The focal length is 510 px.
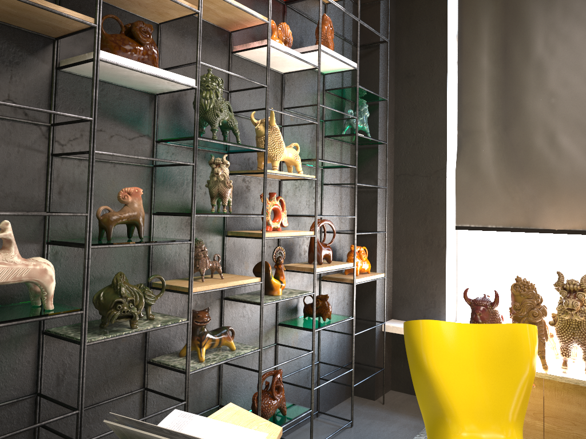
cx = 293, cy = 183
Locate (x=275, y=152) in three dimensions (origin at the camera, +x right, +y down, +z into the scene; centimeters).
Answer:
(-10, -16, 276)

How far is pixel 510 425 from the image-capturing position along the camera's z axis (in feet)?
7.65

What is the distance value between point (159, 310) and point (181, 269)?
0.72ft

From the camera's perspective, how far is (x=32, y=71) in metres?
1.89

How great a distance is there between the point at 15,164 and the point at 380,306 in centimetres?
287

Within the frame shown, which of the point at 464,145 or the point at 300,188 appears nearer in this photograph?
the point at 300,188

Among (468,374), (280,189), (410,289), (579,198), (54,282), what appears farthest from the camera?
(410,289)

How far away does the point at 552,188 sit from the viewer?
3444 millimetres

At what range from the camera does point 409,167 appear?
4.08 meters

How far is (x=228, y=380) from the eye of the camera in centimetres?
275

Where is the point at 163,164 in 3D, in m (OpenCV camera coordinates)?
(-0.59, -0.08, 2.30)

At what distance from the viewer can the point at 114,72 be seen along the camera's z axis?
2.00 m

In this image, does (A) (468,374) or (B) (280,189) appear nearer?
(A) (468,374)

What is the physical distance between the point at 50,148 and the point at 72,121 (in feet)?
0.56

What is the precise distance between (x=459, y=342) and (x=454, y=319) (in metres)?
1.62

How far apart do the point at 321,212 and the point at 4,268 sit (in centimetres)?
225

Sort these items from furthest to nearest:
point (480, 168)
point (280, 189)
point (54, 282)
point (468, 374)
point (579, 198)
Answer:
point (480, 168)
point (579, 198)
point (280, 189)
point (468, 374)
point (54, 282)

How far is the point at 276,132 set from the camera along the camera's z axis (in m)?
2.77

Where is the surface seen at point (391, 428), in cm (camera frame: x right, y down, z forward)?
(65, 162, 332)

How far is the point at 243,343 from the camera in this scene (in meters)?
2.61

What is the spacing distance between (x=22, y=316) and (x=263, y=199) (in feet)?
4.14

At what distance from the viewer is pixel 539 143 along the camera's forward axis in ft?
11.5

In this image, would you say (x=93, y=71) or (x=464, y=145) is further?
(x=464, y=145)
